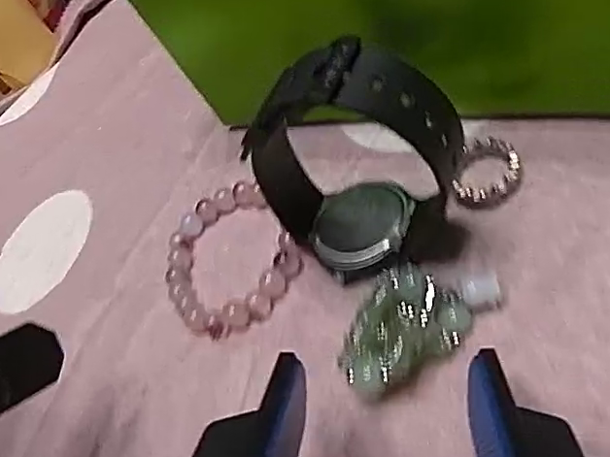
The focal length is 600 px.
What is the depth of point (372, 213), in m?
0.173
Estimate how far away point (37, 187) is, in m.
0.283
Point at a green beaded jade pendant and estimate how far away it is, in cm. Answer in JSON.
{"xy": [403, 331], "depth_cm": 14.2}
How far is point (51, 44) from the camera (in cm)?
39.5
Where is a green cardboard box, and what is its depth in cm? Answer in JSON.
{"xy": [590, 14], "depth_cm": 14.0}
